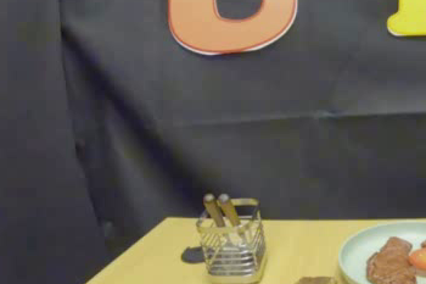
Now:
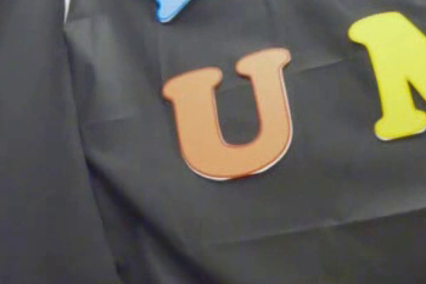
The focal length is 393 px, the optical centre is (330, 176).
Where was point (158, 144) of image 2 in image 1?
[144, 13]
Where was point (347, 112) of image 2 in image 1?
[360, 2]
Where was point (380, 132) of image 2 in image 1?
[392, 26]
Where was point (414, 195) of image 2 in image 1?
[417, 99]
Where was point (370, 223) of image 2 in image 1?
[365, 123]
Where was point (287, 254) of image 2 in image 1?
[269, 143]
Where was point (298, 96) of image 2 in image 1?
out of view
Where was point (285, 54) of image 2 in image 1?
out of view
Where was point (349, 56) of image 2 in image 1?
out of view
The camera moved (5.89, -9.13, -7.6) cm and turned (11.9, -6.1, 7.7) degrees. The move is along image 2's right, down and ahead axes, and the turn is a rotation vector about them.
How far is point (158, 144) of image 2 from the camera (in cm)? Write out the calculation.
Match in image 1: (144, 13)
Lens distortion: too large to triangulate
Estimated depth ≈ 89.1 cm
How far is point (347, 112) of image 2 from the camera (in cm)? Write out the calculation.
Match in image 1: (360, 2)
Lens distortion: too large to triangulate
Estimated depth ≈ 84.1 cm
